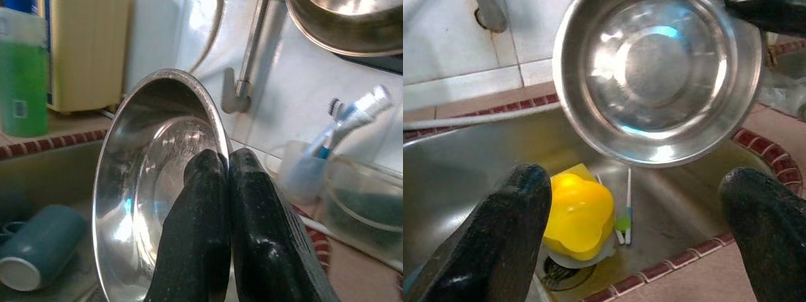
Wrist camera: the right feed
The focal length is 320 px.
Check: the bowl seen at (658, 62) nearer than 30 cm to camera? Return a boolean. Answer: True
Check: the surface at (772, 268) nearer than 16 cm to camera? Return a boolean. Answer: True
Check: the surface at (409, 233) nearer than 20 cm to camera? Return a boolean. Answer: False
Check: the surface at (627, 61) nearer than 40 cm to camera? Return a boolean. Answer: True
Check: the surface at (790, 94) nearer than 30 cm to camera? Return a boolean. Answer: False
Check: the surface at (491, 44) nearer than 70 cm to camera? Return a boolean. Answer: True
